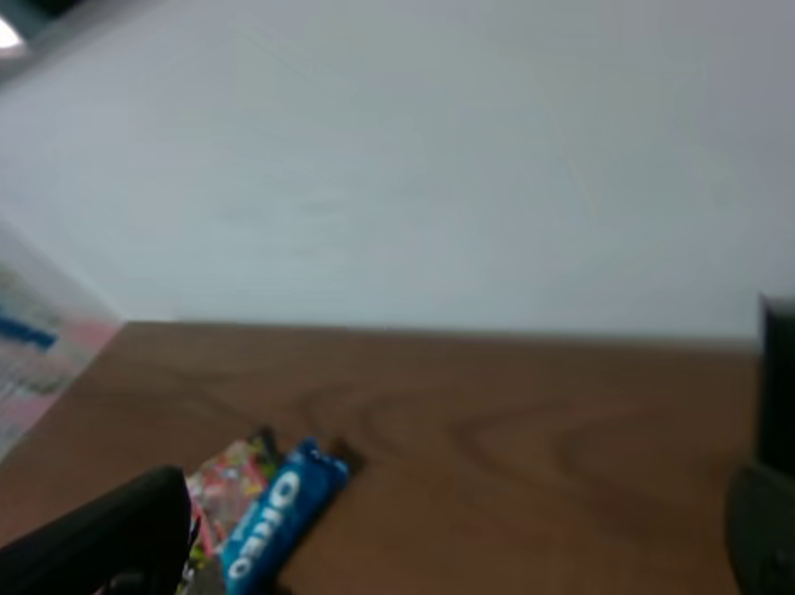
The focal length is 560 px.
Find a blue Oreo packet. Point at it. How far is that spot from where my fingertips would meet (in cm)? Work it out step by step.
Where the fingertips would meet: pixel (449, 507), depth: about 9.5 cm
Blue Oreo packet: pixel (309, 479), depth: about 45.3 cm
Forward = object depth - fingertip depth = 45.3 - 9.5 = 35.8 cm
Right of the fingertips: about -11.5 cm
Down from the fingertips: about 11.0 cm
Distance = sqrt(forward^2 + right^2 + down^2) = sqrt(35.8^2 + (-11.5)^2 + 11.0^2) = 39.2 cm
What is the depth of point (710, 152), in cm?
34.1
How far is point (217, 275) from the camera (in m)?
0.75
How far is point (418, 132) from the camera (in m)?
0.43
